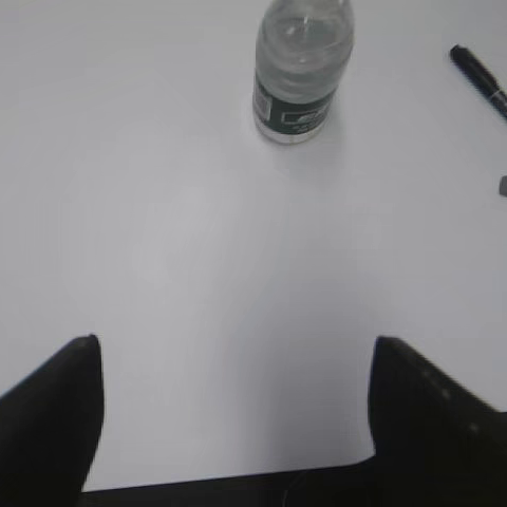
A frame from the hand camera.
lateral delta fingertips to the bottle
I'd say 42 millimeters right.
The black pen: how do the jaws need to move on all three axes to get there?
To get to the black pen: 186 millimeters right, 57 millimeters up and 336 millimeters forward.
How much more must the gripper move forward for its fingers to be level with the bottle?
Estimated 210 millimeters.
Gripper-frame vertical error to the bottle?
The bottle is 73 millimeters up.
